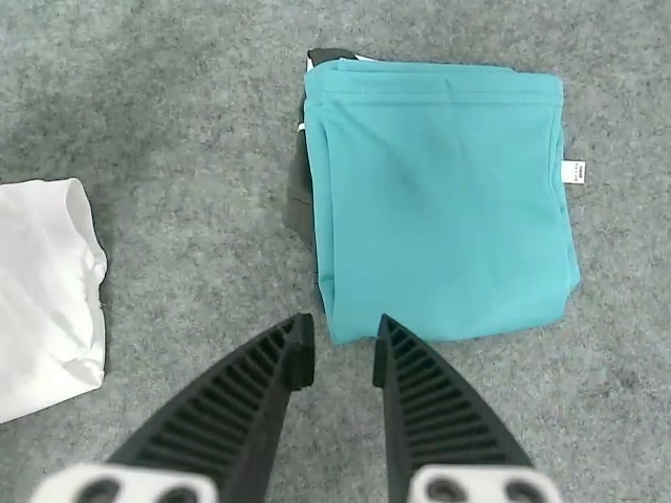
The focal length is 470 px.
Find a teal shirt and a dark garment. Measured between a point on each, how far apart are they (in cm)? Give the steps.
Teal shirt: at (440, 200), depth ≈ 27.9 cm
Dark garment: at (299, 200), depth ≈ 29.5 cm
Offset across the image ≈ 8.5 cm
Depth offset = 29.5 - 27.9 = 1.6 cm
Total distance = sqrt(offset across the image^2 + depth offset^2) = sqrt(8.5^2 + 1.6^2) = 8.6 cm
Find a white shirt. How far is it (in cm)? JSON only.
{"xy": [42, 294], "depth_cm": 28.8}
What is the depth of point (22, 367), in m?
0.28
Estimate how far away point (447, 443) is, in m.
0.09
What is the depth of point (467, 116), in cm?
28.3
